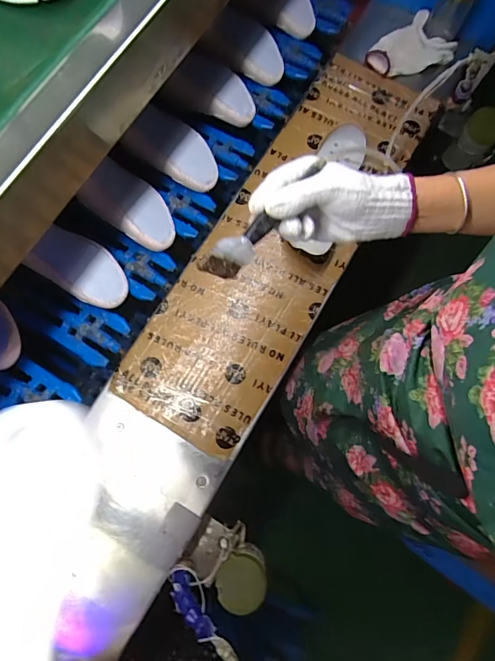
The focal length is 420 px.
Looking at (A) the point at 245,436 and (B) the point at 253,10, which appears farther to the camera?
(B) the point at 253,10

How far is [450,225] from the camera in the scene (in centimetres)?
42.5

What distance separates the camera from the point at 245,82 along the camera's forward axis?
31.25 inches

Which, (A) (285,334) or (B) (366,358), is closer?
(B) (366,358)

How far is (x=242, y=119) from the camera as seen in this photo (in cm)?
78.9

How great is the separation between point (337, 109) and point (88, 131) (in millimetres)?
448

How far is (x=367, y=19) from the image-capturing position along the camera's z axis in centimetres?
79.0

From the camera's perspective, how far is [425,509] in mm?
449

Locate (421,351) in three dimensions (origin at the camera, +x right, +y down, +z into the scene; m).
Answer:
(0.170, 0.020, 0.418)

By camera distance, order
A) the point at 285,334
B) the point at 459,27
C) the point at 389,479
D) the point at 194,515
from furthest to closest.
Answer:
1. the point at 459,27
2. the point at 285,334
3. the point at 194,515
4. the point at 389,479

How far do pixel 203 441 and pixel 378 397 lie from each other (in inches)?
12.00

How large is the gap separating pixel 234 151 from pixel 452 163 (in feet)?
1.553

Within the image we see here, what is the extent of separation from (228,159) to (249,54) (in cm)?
19.5

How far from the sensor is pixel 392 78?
775 mm

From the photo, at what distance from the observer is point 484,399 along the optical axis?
26.4 centimetres

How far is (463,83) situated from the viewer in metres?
0.750

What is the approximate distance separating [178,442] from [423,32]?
2.837ft

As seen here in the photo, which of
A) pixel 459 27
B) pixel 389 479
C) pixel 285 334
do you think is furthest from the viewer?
pixel 459 27

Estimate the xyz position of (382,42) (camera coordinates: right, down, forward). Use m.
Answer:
(0.248, -0.530, 0.761)

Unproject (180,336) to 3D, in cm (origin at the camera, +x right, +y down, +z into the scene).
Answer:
(-11.1, 0.9, 70.0)

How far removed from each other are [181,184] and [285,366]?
387mm

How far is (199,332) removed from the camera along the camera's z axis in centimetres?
70.3

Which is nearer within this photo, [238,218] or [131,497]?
[131,497]
